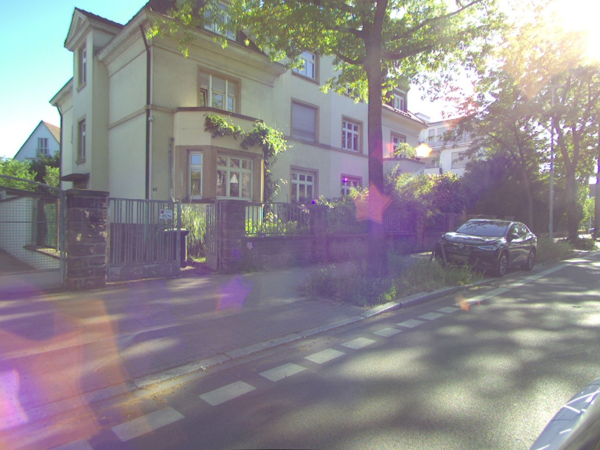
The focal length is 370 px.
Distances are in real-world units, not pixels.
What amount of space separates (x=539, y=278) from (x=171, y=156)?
1220 cm

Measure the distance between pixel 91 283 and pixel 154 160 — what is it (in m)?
6.97

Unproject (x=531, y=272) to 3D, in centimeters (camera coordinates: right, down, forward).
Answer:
(721, 141, 1214)

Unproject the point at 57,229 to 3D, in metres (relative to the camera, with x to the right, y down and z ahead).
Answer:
(-5.46, 0.11, 8.06)

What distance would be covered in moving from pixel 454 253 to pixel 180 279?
673 centimetres

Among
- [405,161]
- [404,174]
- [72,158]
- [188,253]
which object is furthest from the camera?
[405,161]

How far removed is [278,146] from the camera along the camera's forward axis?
15.7 meters

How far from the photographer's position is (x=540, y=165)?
103ft

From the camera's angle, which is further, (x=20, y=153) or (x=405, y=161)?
(x=20, y=153)

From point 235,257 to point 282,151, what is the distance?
913 centimetres

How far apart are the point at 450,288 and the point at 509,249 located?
4161 millimetres

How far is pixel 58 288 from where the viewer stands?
6.55m

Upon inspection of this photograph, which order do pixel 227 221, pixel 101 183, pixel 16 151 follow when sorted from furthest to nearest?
pixel 16 151 → pixel 101 183 → pixel 227 221

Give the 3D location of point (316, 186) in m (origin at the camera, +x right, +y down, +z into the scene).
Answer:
(0.84, -1.91, 19.32)

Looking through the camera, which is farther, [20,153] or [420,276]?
[20,153]

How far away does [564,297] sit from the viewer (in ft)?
26.4

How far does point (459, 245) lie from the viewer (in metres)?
9.79

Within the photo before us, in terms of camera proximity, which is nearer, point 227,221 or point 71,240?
point 71,240

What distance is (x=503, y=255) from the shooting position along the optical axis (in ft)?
36.0

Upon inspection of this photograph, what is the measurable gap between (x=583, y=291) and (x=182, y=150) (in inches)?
474

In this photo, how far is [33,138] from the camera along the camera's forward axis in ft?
166

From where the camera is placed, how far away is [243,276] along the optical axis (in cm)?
858

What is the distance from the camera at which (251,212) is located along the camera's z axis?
573 inches
